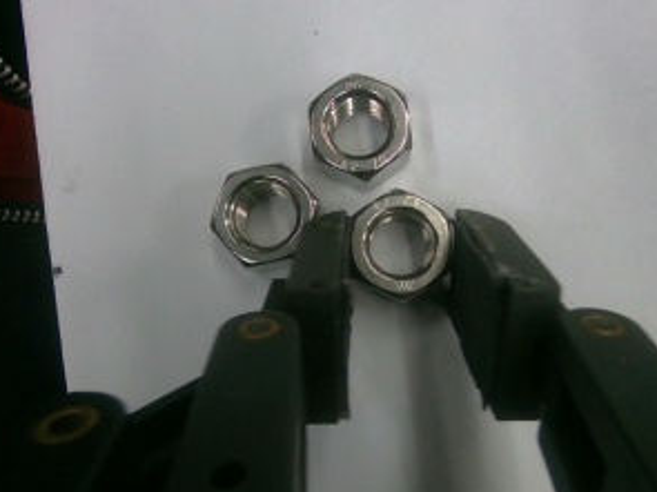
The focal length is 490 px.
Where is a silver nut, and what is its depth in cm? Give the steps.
Position in the image: (263, 183)
Edges: (227, 247), (297, 178)
Size in pixels = √((297 - 227)² + (247 - 178)²) = 98 px
Physical size ≈ 2.0 cm
Depth = focal length × physical size / size in pixels = 490 × 2.0 / 98 = 10.0 cm
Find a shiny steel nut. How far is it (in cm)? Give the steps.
Position in the image: (397, 205)
Edges: (401, 192), (401, 299)
Size in pixels = 299 - 192 = 107 px
Physical size ≈ 2.0 cm
Depth = focal length × physical size / size in pixels = 490 × 2.0 / 107 = 9.2 cm
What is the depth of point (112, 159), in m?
0.113
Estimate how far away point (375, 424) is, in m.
0.107
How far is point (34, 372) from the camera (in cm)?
11.9
